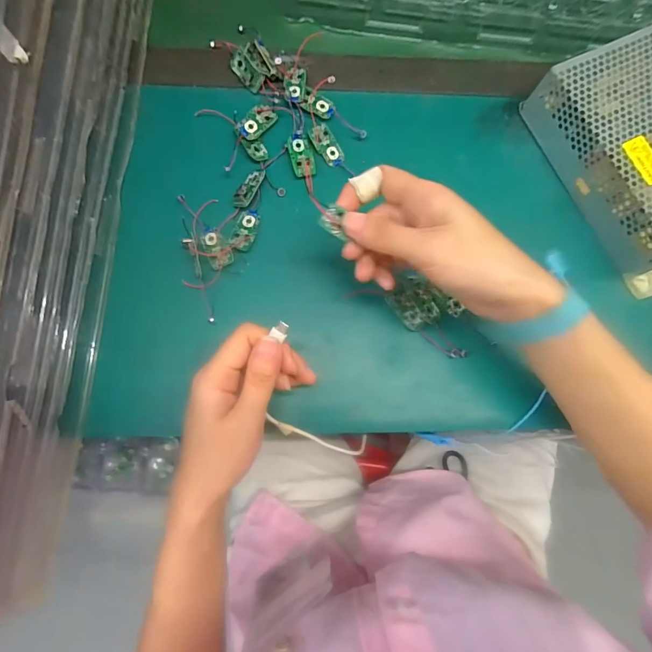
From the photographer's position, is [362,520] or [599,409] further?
[362,520]

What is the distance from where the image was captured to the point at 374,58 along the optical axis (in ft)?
1.21

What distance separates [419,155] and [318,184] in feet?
0.32

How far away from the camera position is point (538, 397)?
12.16 inches

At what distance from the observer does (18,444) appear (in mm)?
246

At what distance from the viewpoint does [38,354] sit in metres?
0.26

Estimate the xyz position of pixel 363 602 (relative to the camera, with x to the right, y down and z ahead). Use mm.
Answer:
(25, 183, 265)

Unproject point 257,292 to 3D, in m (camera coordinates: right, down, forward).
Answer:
(-0.055, -0.027, 0.325)

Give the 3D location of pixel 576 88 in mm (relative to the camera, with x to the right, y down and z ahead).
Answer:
(201, -191, 321)

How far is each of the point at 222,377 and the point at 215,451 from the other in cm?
4.5

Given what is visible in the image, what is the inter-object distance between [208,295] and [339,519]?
297 mm

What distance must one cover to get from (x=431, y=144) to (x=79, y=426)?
14.77 inches

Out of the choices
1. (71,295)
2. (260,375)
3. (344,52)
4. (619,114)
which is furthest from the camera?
(344,52)

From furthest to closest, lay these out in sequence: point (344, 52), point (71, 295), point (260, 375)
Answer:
1. point (344, 52)
2. point (71, 295)
3. point (260, 375)

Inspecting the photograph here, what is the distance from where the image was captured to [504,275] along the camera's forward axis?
23.0 cm

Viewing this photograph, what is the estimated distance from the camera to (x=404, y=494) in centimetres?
44.5

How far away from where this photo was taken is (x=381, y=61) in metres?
0.37

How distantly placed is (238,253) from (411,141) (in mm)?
186

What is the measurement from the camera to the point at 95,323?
1.030 ft

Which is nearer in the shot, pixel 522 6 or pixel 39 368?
pixel 39 368

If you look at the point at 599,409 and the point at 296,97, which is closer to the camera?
the point at 599,409

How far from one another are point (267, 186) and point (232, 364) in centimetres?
17.0

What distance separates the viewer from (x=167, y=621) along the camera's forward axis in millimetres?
261
